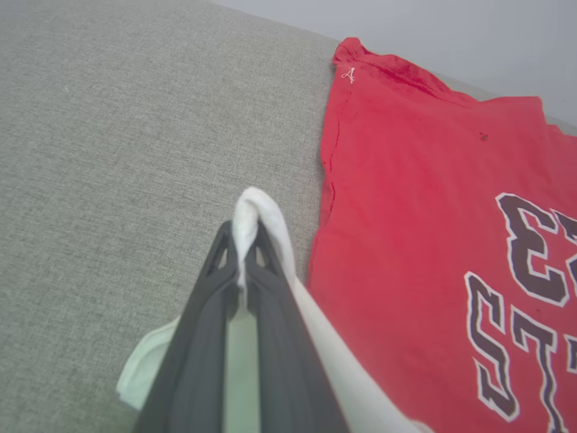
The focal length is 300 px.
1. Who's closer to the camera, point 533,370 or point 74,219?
point 74,219
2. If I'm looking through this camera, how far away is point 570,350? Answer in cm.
17.7
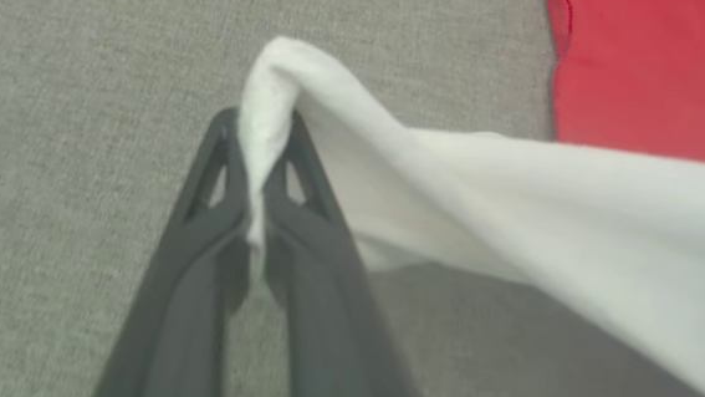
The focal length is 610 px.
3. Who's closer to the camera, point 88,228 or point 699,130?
point 88,228
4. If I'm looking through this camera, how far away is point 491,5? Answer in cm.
24.0
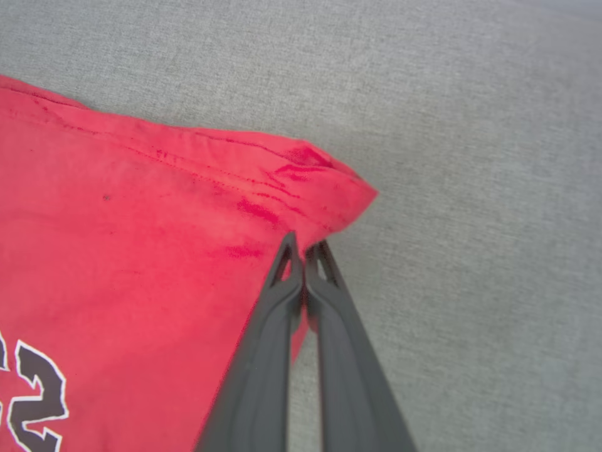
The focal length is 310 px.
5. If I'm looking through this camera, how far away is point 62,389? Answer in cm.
17.0
